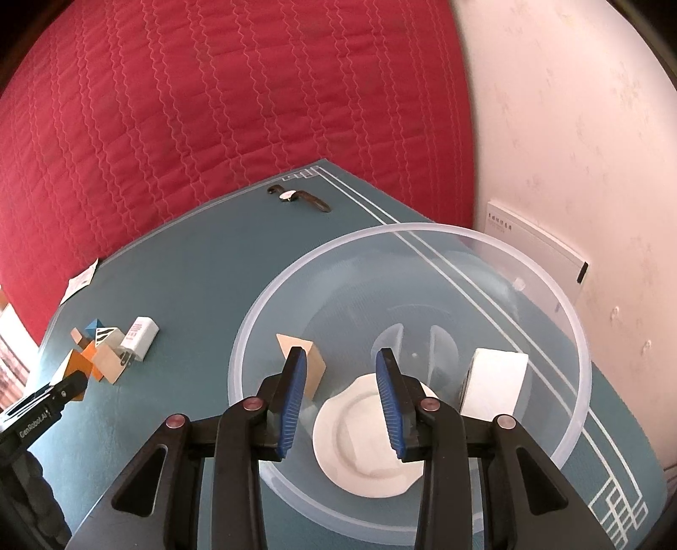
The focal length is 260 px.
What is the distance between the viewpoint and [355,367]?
0.168 meters

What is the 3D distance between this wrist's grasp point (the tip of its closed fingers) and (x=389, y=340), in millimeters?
59

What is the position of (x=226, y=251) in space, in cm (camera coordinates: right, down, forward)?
(-15.3, -4.8, 32.8)

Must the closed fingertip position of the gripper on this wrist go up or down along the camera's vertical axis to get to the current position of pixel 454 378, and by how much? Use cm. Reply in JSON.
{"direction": "down", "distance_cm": 2.1}

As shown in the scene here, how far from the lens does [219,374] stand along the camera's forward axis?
182 mm

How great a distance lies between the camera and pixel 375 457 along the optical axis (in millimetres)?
102

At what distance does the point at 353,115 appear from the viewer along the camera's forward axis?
1.697 feet

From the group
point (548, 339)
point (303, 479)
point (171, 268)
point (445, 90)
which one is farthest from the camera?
point (445, 90)

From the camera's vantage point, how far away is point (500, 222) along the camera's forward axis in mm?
716

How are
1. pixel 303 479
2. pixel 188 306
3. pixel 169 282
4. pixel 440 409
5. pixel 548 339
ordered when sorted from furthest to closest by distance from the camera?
pixel 169 282, pixel 188 306, pixel 548 339, pixel 303 479, pixel 440 409

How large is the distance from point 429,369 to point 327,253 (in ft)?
0.401

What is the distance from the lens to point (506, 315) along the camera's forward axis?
0.563ft

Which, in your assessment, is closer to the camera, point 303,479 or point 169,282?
point 303,479

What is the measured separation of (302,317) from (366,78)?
0.585m

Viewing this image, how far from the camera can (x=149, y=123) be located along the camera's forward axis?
367 mm

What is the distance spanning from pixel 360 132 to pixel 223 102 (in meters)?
0.326

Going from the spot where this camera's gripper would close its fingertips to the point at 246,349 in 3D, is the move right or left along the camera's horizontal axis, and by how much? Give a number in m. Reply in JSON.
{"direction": "left", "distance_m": 0.060}

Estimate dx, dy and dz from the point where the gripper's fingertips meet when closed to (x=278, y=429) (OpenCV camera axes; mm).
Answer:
(-20, 7, -60)

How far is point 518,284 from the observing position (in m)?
0.172

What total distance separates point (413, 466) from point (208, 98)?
25.34 inches

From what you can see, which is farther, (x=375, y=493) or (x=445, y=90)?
(x=445, y=90)

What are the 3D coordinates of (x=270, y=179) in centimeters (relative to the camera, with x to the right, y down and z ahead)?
(-15.4, -23.9, 53.2)

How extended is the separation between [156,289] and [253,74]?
468 millimetres

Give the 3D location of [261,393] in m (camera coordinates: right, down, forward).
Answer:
(-0.028, 0.038, 0.086)

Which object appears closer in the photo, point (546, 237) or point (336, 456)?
point (336, 456)

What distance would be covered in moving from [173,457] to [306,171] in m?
0.551

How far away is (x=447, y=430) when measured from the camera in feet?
0.209
